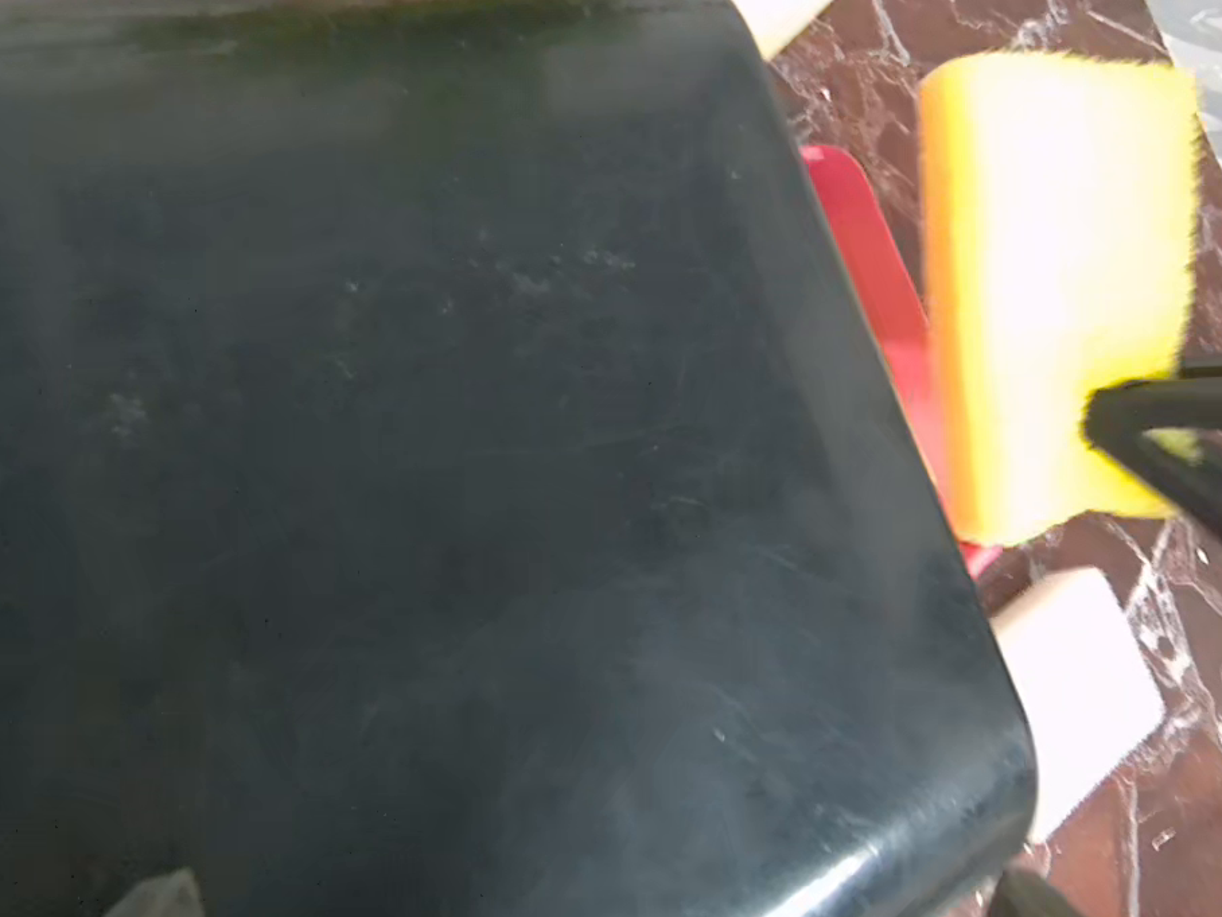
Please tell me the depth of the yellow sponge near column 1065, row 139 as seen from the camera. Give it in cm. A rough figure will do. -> 23 cm
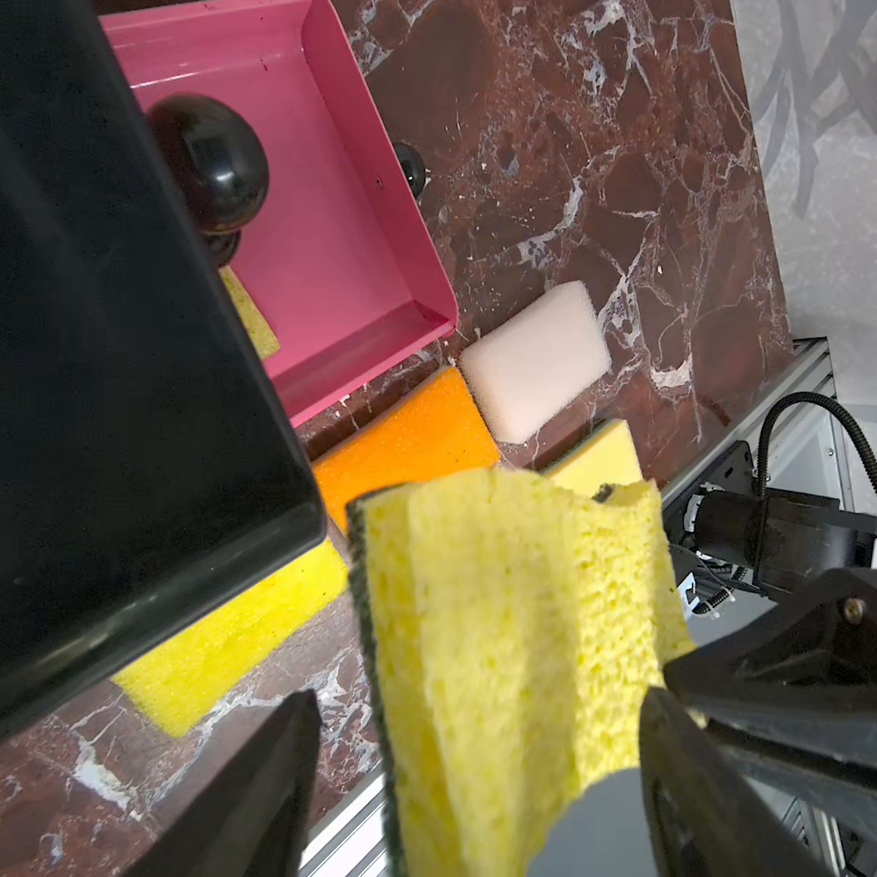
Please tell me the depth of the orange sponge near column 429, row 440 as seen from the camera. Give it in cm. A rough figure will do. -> 32 cm
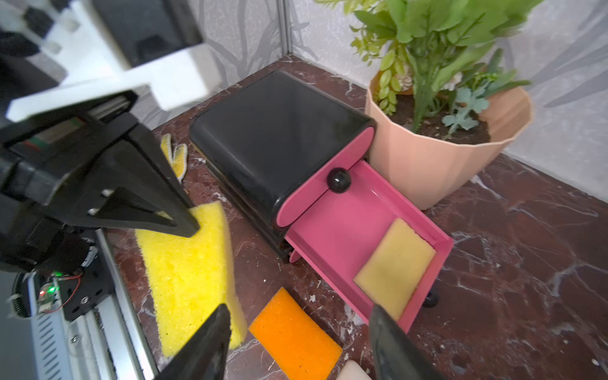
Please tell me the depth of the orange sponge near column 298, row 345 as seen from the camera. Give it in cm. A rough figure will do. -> 29 cm
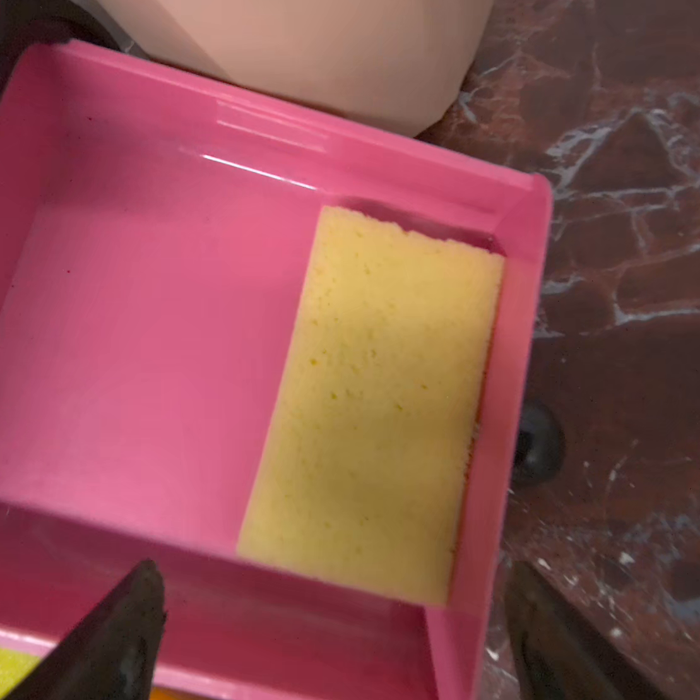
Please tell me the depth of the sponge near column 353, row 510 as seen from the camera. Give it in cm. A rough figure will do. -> 14 cm
